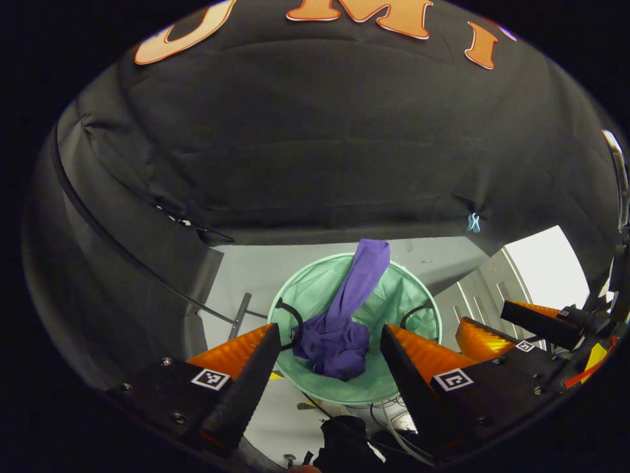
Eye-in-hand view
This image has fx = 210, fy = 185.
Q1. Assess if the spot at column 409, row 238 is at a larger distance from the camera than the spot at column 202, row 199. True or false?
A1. True.

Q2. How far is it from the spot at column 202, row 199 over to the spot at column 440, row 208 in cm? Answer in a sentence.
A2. A straight line from the spot at column 202, row 199 to the spot at column 440, row 208 would be 93.9 centimeters long.

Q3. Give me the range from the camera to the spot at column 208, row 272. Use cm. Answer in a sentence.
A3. The distance from the camera to the spot at column 208, row 272 is 82.2 centimeters.

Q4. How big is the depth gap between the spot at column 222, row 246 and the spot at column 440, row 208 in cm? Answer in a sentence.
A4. Relative to the spot at column 440, row 208, the spot at column 222, row 246 is further back by 20.3 centimeters.

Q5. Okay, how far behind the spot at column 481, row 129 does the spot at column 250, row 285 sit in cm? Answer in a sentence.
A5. The spot at column 250, row 285 is more remote from the camera than the spot at column 481, row 129 by 38.9 centimeters.

